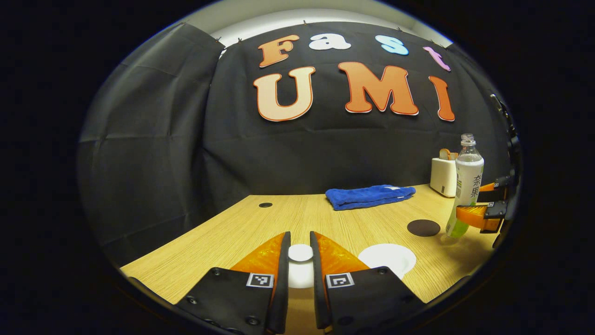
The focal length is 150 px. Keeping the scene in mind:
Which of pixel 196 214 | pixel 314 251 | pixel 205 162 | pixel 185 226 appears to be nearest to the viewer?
pixel 314 251

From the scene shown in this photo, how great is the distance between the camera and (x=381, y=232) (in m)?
0.294

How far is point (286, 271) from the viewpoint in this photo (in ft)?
0.249

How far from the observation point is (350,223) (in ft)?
1.225

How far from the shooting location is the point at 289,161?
0.668m

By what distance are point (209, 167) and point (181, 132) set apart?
0.281 metres

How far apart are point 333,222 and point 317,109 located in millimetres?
510

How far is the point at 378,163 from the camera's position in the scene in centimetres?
58.6

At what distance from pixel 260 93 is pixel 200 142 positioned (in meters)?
0.427

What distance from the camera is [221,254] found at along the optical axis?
0.776 feet

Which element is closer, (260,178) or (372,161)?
(372,161)

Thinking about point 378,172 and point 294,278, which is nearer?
point 294,278

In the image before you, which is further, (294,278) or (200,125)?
(200,125)

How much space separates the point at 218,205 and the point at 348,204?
0.715m

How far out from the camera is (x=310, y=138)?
0.627 metres

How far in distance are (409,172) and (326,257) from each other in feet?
2.261

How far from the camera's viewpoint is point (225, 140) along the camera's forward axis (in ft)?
2.287

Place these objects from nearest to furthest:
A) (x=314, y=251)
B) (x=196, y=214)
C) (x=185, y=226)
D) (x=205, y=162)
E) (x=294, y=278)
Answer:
(x=294, y=278)
(x=314, y=251)
(x=185, y=226)
(x=196, y=214)
(x=205, y=162)

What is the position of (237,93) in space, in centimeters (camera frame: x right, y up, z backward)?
(-32.0, 46.3, -64.8)

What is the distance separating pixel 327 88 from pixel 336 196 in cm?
52.5

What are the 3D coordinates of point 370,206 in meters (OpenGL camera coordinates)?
(0.253, -0.143, -0.460)

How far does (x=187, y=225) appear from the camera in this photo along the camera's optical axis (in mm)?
489

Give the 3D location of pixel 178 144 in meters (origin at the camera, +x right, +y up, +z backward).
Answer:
(-0.526, 0.126, -0.493)
